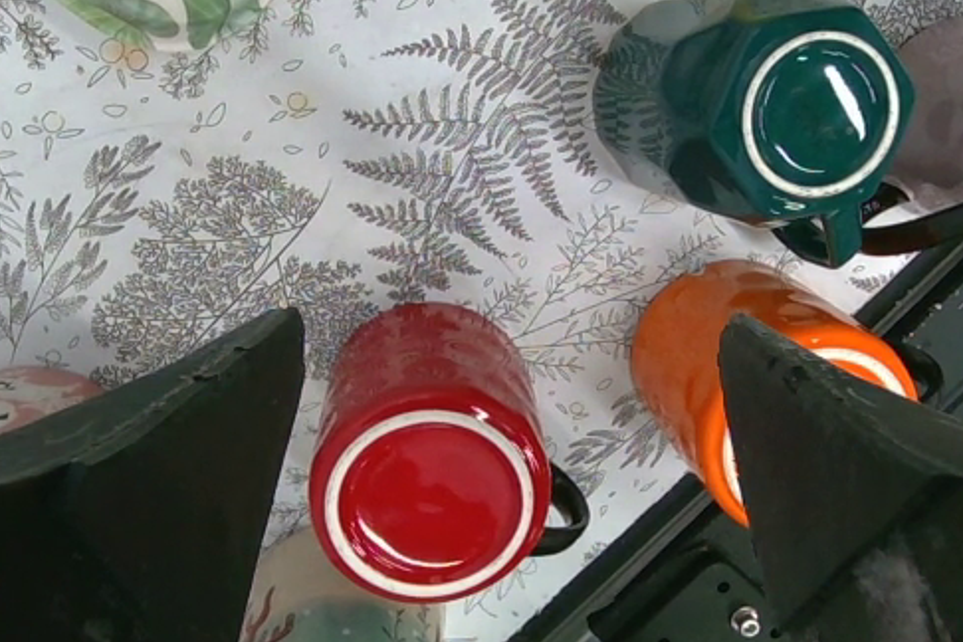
Is the red mug at column 430, row 474 currently to the left of your hand? Return a boolean.
true
Please determine whether the green mug at column 751, row 104 exceeds 7 inches in straight-line distance from the gripper's fingertips. Return a boolean.
false
For the gripper to line itself up with the orange mug at column 680, row 343, does it need to move left or right?
right
In the image, should the orange mug at column 680, row 343 move up or down to reach the red mug at column 430, row 474?
down
Would the fingertips stop short of the orange mug at column 680, row 343 with the gripper advancing 1 inch? Return a boolean.
true
